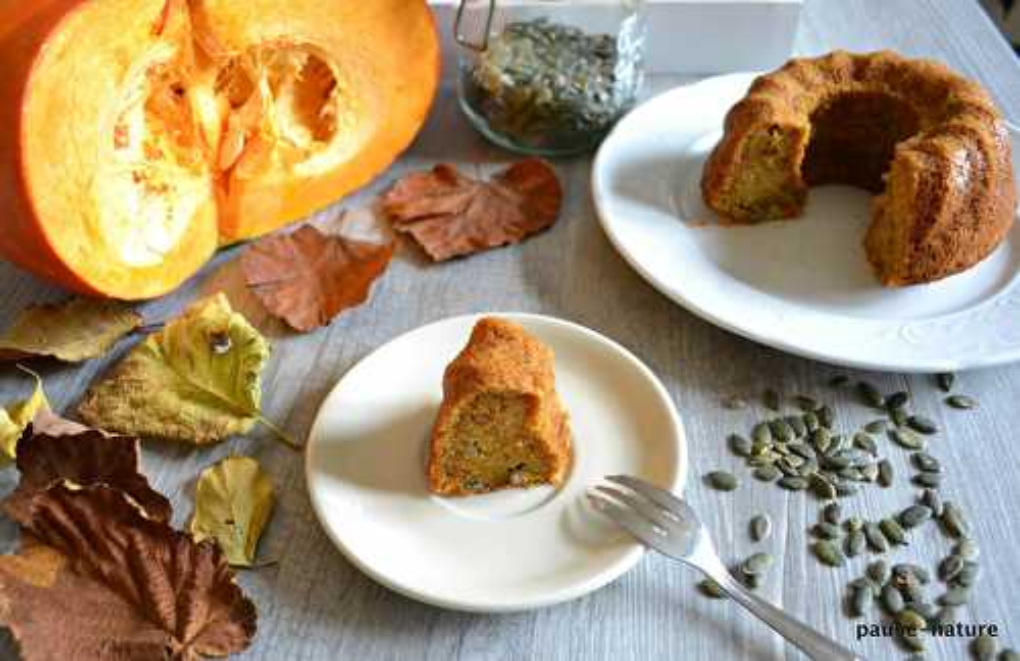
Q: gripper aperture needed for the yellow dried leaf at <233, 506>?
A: ~3.3 centimetres
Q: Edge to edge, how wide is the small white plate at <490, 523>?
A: ~15.8 centimetres
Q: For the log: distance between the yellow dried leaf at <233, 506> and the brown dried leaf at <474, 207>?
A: ~23.9 centimetres
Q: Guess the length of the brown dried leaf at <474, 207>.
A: ~9.2 centimetres
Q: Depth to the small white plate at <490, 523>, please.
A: ~67.5 centimetres
